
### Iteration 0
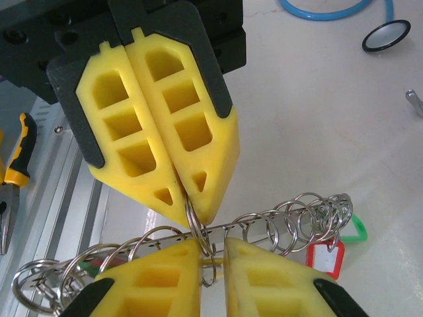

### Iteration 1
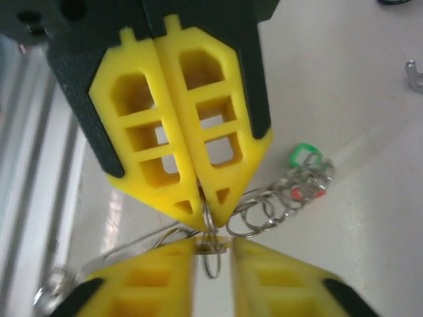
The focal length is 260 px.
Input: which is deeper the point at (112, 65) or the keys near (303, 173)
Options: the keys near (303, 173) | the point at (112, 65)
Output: the keys near (303, 173)
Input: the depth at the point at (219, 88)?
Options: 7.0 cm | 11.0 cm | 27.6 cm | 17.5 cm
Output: 7.0 cm
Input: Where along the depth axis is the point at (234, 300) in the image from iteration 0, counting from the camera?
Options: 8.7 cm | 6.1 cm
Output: 6.1 cm
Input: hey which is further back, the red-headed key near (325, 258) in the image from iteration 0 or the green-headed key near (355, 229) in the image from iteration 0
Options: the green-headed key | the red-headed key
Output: the green-headed key
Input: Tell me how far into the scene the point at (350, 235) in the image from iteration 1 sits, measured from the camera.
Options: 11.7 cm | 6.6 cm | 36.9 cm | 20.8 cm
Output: 20.8 cm
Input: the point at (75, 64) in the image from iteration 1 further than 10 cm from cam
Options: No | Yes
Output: No
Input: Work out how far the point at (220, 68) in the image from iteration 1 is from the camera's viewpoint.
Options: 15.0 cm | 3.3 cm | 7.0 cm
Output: 7.0 cm
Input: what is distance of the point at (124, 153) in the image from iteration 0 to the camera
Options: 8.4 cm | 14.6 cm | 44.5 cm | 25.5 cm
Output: 8.4 cm
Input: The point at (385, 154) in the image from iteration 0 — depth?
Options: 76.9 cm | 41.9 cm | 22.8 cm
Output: 22.8 cm
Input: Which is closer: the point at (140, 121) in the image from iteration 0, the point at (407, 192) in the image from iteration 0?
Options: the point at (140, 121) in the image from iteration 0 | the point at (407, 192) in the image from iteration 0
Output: the point at (140, 121) in the image from iteration 0
